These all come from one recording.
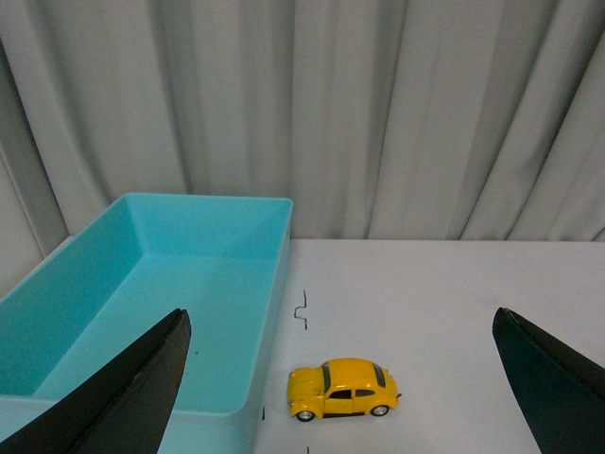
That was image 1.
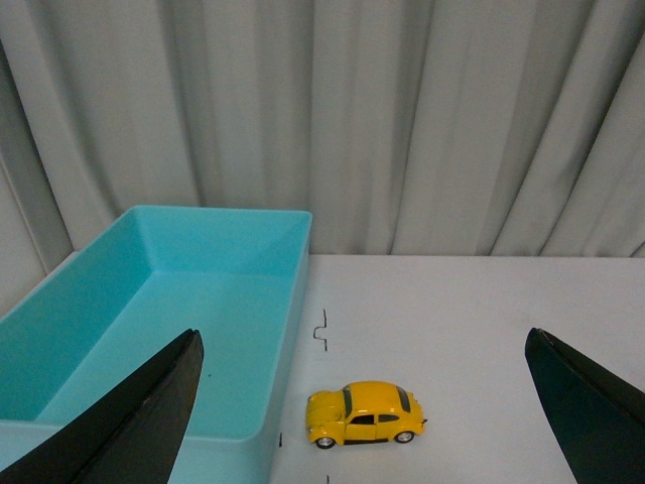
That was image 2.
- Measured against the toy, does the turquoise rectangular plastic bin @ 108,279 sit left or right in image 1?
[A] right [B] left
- [B] left
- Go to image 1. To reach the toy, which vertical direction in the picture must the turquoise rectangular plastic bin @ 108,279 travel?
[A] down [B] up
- [A] down
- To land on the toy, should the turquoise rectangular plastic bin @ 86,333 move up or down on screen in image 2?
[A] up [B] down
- [B] down
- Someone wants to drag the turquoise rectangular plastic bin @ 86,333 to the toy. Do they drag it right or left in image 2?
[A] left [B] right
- [B] right
